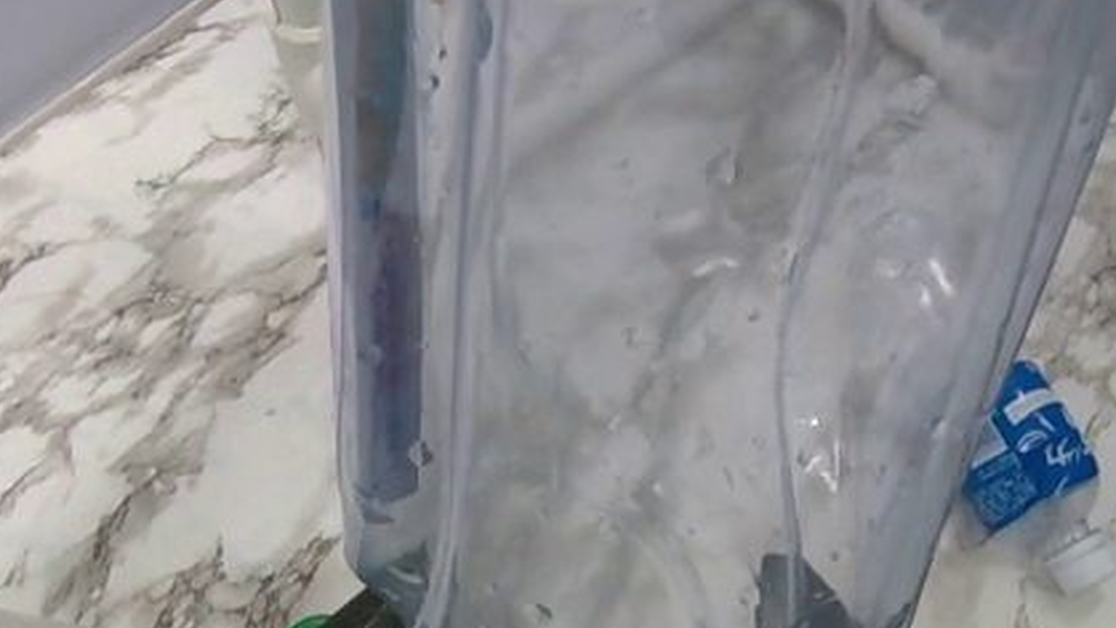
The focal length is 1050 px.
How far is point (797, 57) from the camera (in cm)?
7.3
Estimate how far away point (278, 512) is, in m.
0.52
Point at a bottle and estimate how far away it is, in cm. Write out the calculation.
Pixel: (1029, 488)
Opposite edges: (981, 520), (1090, 453)
Span in the image = sqrt((1090 - 981)**2 + (520 - 453)**2) = 128 px
Real span ~ 6.1 cm
Distance = focal length * real span / span in the image = 1050 * 6.1 / 128 = 50.0 cm
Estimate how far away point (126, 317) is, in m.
0.57
